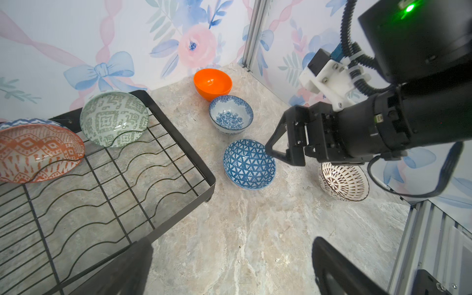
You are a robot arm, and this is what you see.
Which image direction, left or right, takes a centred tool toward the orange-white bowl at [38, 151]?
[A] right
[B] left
[B] left
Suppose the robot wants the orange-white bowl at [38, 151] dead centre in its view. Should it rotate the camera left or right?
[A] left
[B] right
[A] left
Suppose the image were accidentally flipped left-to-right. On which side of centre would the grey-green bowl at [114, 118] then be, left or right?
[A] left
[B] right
[B] right
